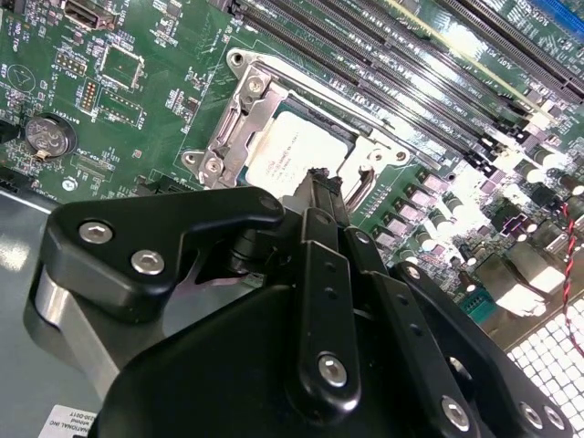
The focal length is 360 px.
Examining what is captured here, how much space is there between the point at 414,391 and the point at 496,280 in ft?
0.56

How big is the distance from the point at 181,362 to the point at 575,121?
0.21 meters

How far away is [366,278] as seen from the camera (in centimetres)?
10.1

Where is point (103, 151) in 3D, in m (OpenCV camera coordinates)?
(-0.098, -0.034, 0.187)

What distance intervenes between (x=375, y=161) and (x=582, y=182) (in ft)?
0.37

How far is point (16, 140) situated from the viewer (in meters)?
0.18

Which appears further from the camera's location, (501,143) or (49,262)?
(501,143)

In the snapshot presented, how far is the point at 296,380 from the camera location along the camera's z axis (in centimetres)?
6.2

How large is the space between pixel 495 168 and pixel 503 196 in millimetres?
37

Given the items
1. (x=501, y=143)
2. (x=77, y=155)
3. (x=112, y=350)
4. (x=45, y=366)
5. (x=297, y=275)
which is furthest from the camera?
(x=77, y=155)

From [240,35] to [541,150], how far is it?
0.16 metres

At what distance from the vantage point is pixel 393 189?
7.78 inches

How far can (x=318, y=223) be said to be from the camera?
0.12m

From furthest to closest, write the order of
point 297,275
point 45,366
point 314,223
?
point 45,366, point 314,223, point 297,275

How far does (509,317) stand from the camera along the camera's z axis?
0.22 meters

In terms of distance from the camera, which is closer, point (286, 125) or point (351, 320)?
point (351, 320)

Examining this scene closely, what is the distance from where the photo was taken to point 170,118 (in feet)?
0.58

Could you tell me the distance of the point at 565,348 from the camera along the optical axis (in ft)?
0.61

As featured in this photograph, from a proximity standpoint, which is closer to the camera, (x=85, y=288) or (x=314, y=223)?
(x=85, y=288)

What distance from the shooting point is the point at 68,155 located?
188mm

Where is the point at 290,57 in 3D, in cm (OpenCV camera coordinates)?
(0.0, -7.1, 16.2)

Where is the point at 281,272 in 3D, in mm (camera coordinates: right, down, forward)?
(-3, 16, 102)

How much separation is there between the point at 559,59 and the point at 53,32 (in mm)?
229
